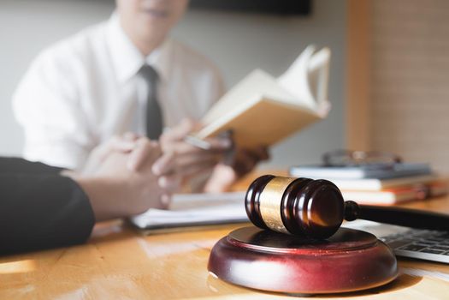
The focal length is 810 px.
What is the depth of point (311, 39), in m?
1.965
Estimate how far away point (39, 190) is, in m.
0.858
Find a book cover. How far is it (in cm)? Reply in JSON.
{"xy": [360, 171], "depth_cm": 113.9}
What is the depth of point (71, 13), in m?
1.667
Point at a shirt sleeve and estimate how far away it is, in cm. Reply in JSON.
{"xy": [52, 112], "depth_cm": 160.6}
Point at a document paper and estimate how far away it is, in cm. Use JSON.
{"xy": [196, 211], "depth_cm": 98.2}
